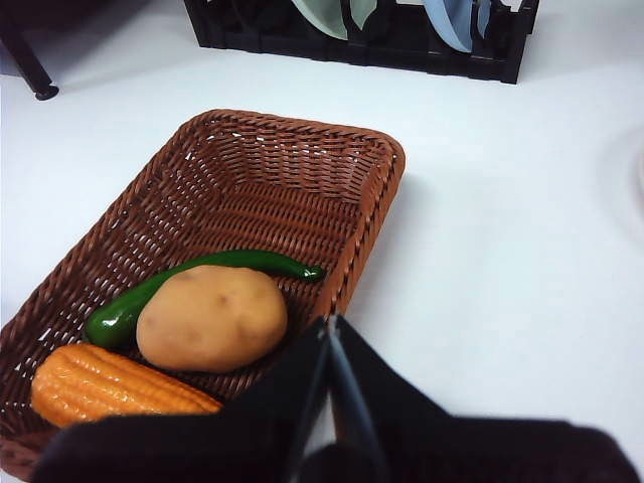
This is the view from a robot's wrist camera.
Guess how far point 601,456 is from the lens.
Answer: About 5.3 cm.
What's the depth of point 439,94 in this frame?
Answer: About 48.8 cm.
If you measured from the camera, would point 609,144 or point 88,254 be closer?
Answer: Point 88,254.
